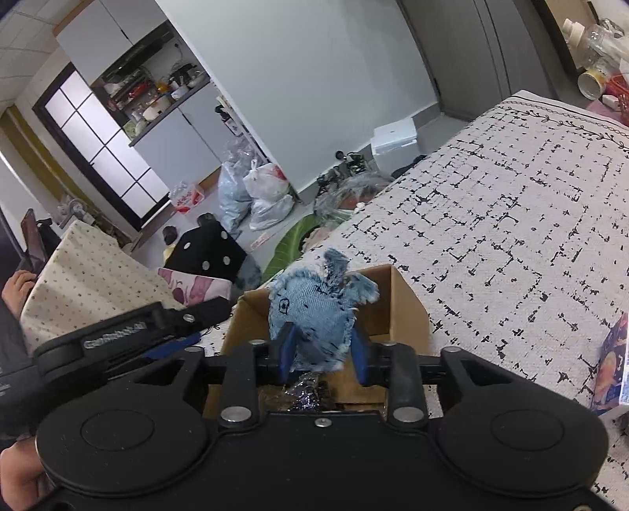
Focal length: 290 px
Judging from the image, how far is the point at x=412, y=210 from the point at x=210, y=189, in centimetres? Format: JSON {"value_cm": 218.5}
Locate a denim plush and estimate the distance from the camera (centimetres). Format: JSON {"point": [315, 311], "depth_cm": 13.7}
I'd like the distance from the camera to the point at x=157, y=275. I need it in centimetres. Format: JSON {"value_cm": 75.2}
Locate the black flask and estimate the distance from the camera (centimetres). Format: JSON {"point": null, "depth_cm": null}
